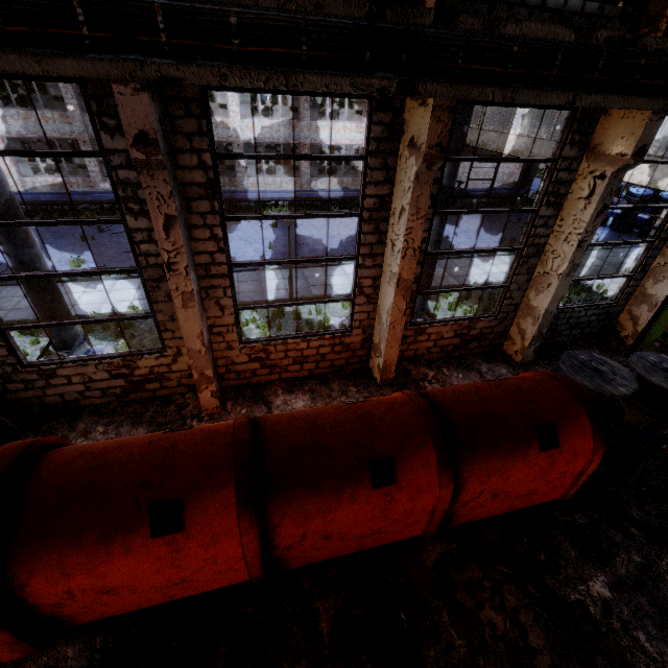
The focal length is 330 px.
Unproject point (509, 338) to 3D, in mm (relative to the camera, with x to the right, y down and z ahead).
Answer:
(5430, 145, 10312)

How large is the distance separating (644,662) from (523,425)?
3540 mm

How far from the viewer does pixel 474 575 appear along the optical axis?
5492 millimetres

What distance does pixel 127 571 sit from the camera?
4.31 m

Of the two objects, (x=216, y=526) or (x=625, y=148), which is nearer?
(x=216, y=526)

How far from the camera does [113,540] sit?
419 cm

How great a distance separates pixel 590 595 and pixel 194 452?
673 cm

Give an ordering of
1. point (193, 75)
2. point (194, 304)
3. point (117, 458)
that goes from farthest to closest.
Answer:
1. point (194, 304)
2. point (117, 458)
3. point (193, 75)

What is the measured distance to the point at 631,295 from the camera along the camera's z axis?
1076 centimetres

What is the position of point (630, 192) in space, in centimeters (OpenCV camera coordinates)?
(1950, -929, 2194)

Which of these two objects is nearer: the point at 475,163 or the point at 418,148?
the point at 418,148

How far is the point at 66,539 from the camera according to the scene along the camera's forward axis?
409 centimetres

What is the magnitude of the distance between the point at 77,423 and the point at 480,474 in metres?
8.59

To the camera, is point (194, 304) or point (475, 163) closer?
point (194, 304)

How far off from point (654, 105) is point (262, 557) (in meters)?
10.3

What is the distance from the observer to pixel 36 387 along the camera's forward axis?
7.48 metres

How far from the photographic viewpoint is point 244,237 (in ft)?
63.1

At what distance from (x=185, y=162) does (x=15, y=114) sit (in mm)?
22419

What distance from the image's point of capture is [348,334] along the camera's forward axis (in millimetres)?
8797

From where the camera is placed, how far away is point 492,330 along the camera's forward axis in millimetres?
10070

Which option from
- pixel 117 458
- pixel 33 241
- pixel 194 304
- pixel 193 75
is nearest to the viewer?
pixel 193 75

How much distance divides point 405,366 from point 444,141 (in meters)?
5.88

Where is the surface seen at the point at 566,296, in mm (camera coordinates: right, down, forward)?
(9724, -1551, 13984)
